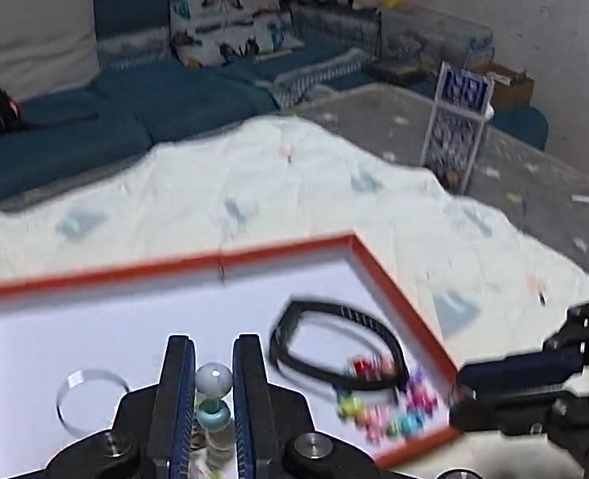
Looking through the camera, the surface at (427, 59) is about 73 inches away.
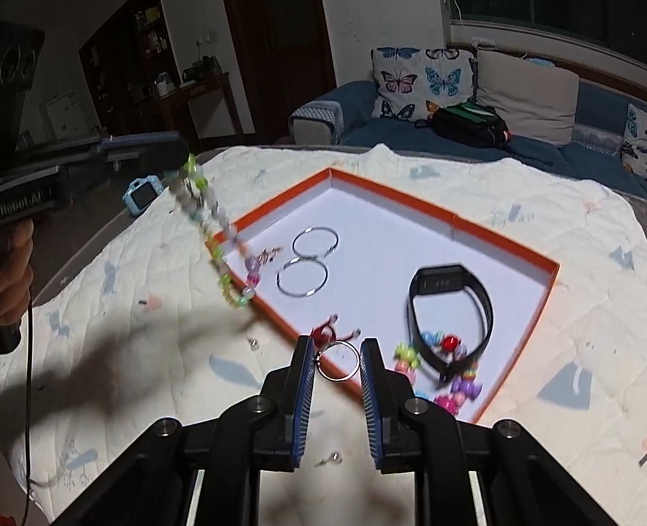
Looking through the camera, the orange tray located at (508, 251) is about 10 inches away.
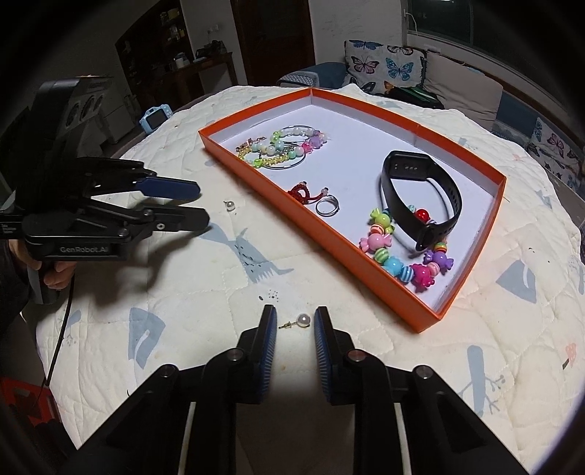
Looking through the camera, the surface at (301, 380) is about 4 inches away.
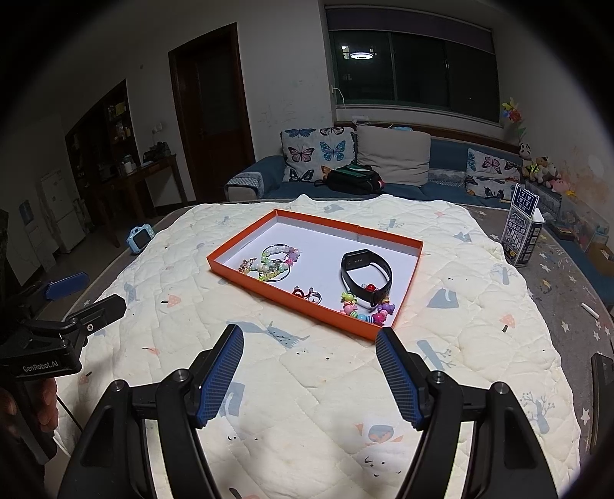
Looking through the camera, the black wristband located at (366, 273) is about 13 inches away.
